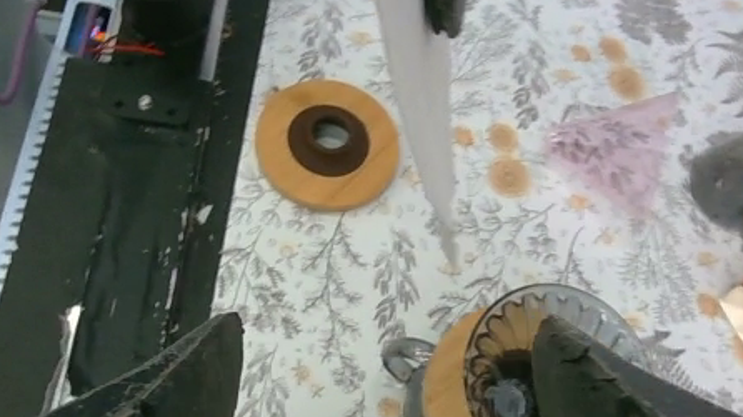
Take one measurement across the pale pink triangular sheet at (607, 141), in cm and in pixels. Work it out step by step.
Real size ≈ 11.5 cm
Edge pixels: (553, 128), (665, 156)
Apparent size = √((665 - 553)² + (156 - 128)²) = 115 px
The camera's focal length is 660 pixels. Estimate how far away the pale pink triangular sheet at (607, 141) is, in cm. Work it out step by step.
Distance from the camera = focal length · real size / apparent size = 660 · 11.5 / 115 = 66.0 cm
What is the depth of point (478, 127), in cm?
59.4
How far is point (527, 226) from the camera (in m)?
0.567
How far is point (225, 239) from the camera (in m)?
0.503
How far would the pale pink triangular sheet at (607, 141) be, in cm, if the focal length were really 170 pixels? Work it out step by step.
Distance from the camera = focal length · real size / apparent size = 170 · 11.5 / 115 = 17.0 cm
